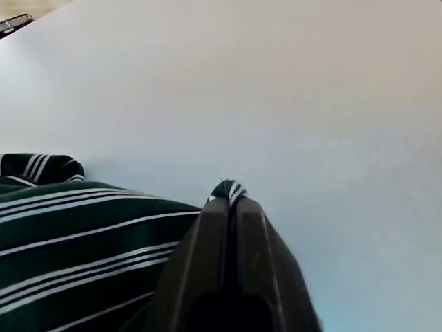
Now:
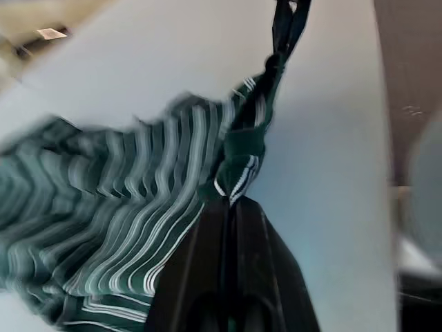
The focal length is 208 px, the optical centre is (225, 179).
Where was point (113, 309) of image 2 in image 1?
out of view
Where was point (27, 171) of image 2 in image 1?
out of view
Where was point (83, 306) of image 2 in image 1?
out of view
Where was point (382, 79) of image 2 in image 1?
out of view
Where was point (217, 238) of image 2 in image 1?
on the gripper
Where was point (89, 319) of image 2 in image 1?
out of view
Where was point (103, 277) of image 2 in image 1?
out of view
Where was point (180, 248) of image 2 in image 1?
on the gripper
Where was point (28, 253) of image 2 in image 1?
out of view
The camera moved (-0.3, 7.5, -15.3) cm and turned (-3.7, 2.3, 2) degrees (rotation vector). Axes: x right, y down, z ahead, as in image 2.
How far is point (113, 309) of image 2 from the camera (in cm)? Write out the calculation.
Match in image 1: out of view, so can't triangulate
Depth by eye ≈ 16.9 cm
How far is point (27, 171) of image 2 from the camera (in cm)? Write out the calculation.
Match in image 1: out of view, so can't triangulate
Depth by eye ≈ 23.5 cm
